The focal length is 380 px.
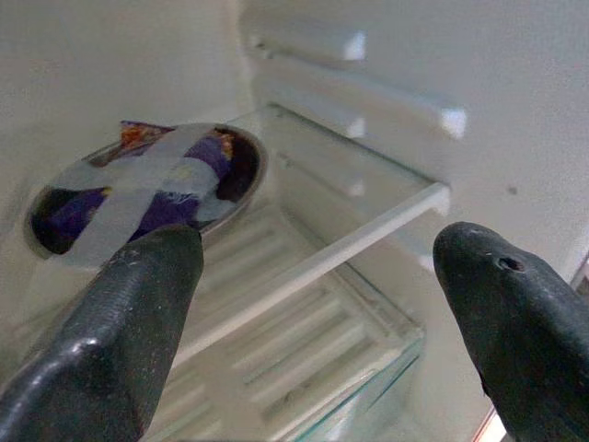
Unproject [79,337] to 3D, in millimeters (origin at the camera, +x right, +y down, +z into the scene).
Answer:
(-33, 17, 55)

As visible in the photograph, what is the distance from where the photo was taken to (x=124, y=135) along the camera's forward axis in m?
0.287

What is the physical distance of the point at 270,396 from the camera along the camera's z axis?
32.1cm

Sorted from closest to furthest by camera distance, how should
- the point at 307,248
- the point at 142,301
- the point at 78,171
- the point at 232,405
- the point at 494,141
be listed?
the point at 142,301 < the point at 494,141 < the point at 78,171 < the point at 232,405 < the point at 307,248

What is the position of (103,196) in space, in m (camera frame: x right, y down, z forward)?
(-0.124, -0.016, 0.236)

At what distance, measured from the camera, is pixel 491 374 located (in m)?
0.074

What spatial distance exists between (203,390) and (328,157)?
238 millimetres

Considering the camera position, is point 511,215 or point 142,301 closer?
point 142,301

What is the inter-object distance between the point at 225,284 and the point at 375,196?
0.194 meters

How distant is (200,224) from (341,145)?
0.153 m

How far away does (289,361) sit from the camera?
1.123 feet

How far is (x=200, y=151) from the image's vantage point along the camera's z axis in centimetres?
26.4

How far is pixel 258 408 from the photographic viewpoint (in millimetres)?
315

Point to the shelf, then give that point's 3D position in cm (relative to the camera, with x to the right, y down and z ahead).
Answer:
[368, 230], at (4.2, 0.6, 22.4)

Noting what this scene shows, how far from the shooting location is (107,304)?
0.200ft

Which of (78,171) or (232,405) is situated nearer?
(78,171)

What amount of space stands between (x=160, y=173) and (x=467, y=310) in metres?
0.214

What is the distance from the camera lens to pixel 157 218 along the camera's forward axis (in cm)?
22.2
